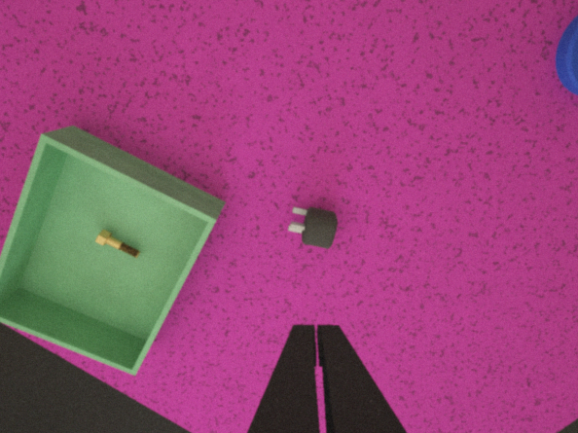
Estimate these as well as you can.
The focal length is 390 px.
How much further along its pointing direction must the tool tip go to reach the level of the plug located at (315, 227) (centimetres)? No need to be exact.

24

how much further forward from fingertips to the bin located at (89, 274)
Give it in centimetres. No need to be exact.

28

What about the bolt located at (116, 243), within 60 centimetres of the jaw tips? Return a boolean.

True

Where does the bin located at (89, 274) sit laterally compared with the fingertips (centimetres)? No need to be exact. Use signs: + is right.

-26

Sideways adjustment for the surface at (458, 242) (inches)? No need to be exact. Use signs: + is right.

7

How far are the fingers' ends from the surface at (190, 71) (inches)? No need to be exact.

12

